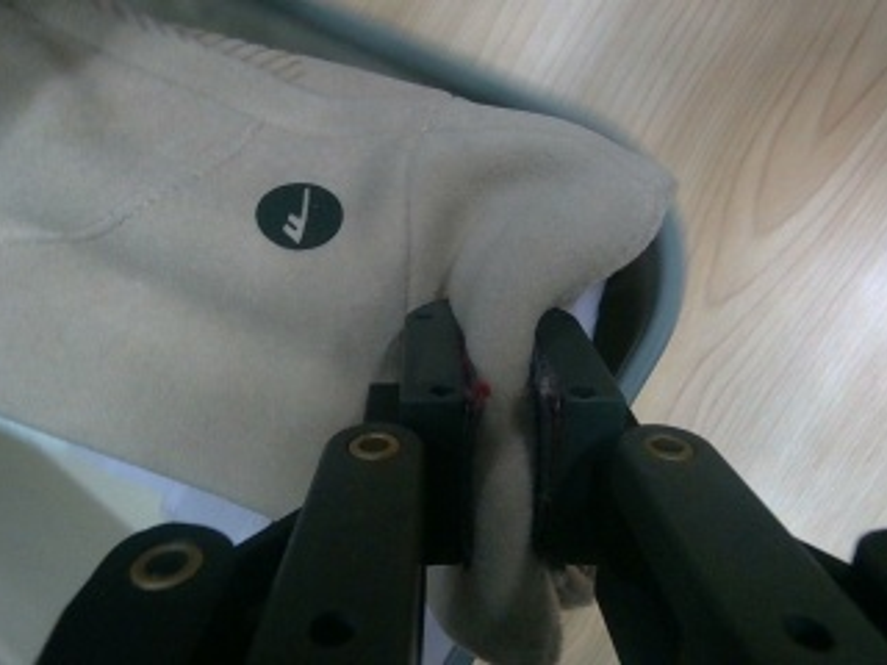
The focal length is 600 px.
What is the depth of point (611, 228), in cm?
11.0
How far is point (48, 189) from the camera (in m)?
0.125
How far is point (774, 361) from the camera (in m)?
0.188
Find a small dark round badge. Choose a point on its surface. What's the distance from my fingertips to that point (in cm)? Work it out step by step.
Where the fingertips would meet: pixel (481, 372), depth ≈ 11.4 cm
Small dark round badge: pixel (300, 214), depth ≈ 12.2 cm
Forward = object depth - fingertip depth = 12.2 - 11.4 = 0.8 cm
Right of the fingertips ≈ -3.6 cm
Down from the fingertips ≈ -3.2 cm
Distance = √(forward² + right² + down²) = √(0.8² + (-3.6)² + (-3.2)²) = 4.9 cm
